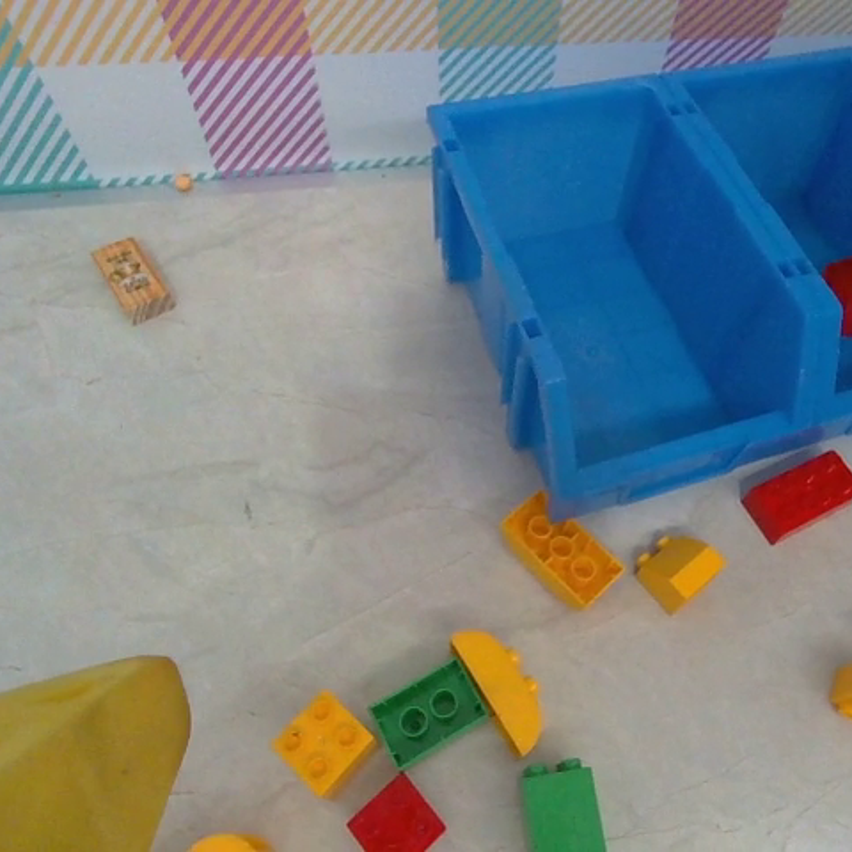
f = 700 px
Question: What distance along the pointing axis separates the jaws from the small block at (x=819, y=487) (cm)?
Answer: I'd say 28.3 cm.

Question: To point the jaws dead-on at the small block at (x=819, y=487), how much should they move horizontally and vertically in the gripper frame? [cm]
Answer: You'd move 17.1 cm right and 13.7 cm down.

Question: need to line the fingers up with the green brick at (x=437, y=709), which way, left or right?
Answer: I'm going with left.

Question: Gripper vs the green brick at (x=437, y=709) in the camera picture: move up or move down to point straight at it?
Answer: Direction: down.

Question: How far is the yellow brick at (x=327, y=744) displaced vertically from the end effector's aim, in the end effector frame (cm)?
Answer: Looks like 18.1 cm down.

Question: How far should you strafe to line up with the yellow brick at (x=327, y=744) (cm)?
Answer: That's 8.7 cm left.

